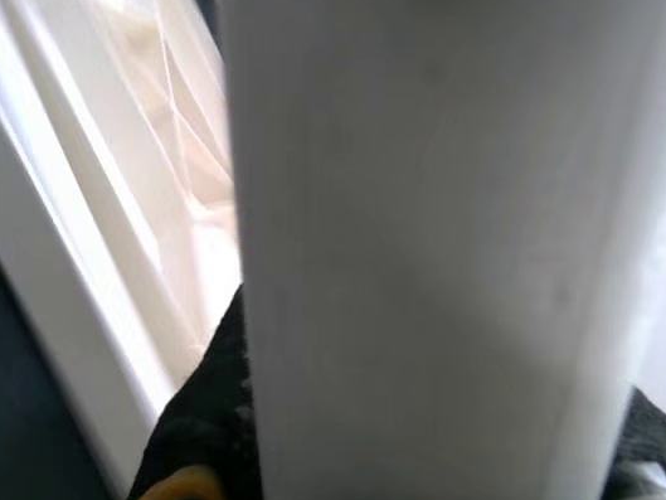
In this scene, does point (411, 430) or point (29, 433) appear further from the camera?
point (29, 433)

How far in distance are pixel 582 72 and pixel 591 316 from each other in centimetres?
3.0

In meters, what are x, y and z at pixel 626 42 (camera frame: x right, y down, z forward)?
(0.035, -0.025, 0.061)

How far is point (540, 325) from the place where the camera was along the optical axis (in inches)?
2.37

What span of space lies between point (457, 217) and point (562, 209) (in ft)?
0.045

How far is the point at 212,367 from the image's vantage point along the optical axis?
7.1 centimetres

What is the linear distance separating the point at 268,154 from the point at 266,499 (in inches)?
1.73

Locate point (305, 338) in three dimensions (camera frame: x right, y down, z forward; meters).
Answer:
(-0.003, 0.010, 0.061)

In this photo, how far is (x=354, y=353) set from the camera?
60mm

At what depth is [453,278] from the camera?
5.9cm

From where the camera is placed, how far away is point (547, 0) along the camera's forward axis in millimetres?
60

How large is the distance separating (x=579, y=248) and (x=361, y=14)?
0.122ft

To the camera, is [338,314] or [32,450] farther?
[32,450]

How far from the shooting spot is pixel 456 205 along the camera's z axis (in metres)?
0.057

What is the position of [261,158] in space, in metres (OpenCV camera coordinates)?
(-0.008, -0.011, 0.061)

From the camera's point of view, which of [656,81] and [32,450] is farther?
[32,450]

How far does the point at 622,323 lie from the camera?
60 millimetres

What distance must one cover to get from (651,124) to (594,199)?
0.011m

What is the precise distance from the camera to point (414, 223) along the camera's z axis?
5.9 centimetres

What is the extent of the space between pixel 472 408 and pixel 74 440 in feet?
0.773

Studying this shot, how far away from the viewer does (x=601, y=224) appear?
0.207 feet
